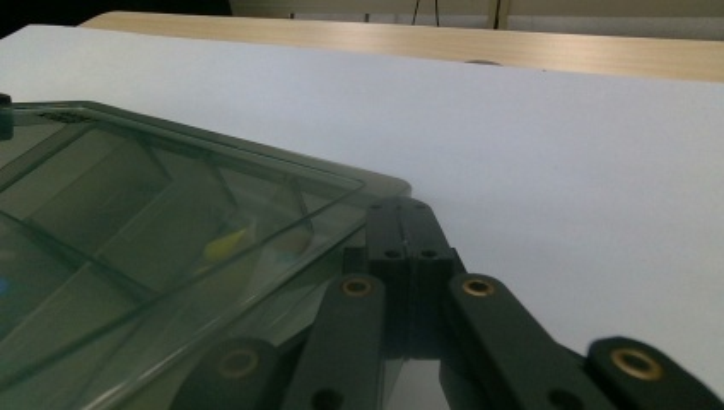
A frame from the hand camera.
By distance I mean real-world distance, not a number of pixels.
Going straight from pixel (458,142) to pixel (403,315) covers 16 cm.
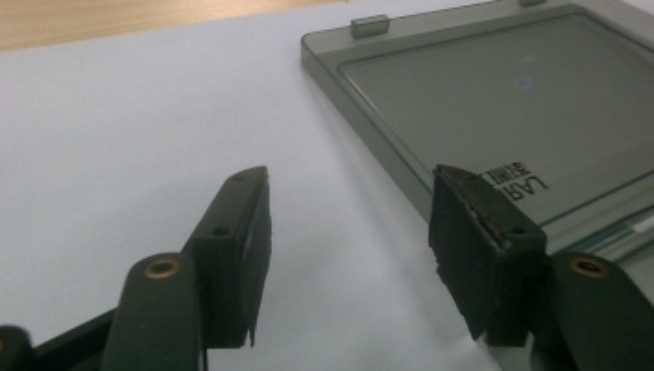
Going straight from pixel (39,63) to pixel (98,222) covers 9 cm.
